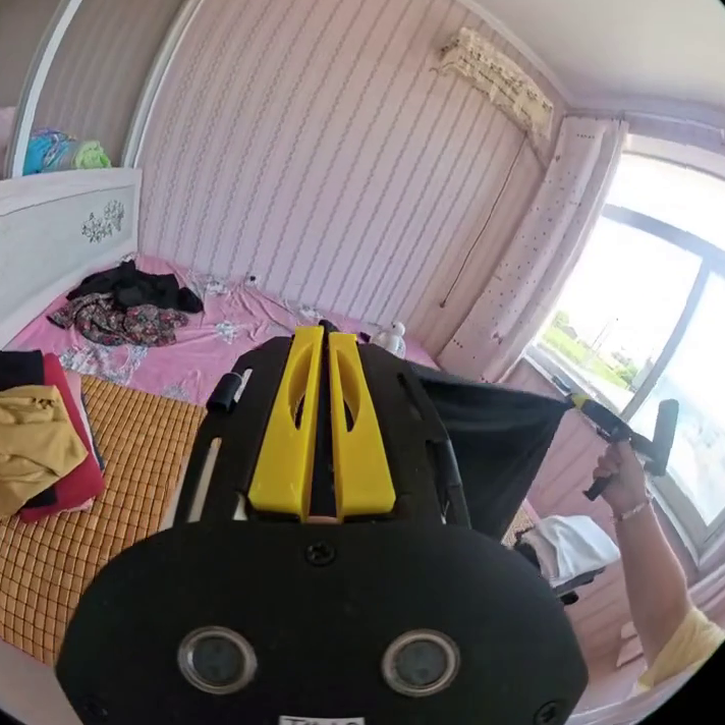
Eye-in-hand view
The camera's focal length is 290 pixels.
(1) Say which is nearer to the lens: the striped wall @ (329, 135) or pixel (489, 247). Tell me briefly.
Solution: The striped wall @ (329, 135), by the look of it.
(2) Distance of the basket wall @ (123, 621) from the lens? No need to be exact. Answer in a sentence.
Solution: No basket wall in view, so I can't say.
